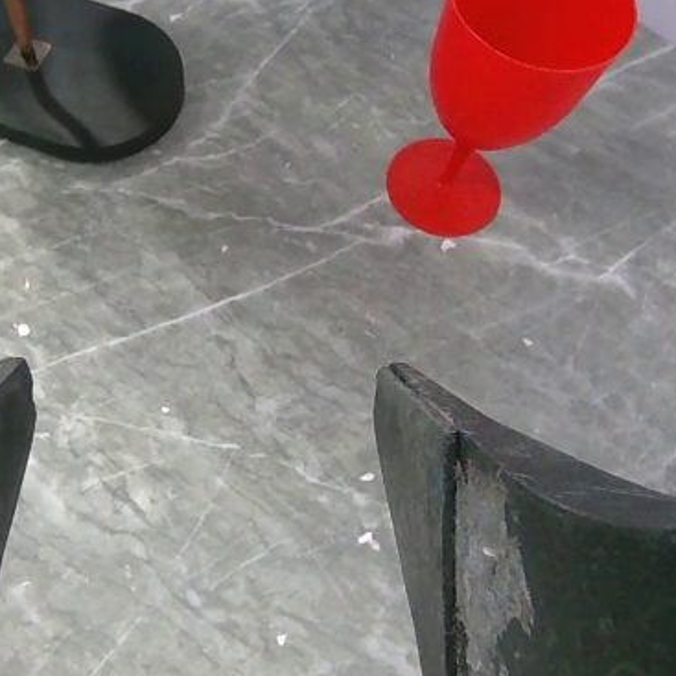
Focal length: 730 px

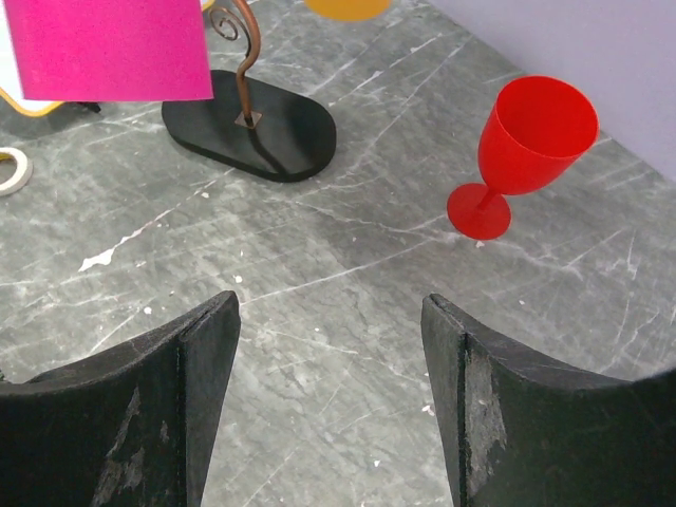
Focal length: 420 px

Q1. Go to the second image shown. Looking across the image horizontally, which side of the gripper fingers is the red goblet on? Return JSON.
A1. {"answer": "right"}

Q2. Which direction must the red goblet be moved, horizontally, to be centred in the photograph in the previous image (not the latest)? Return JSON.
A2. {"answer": "left"}

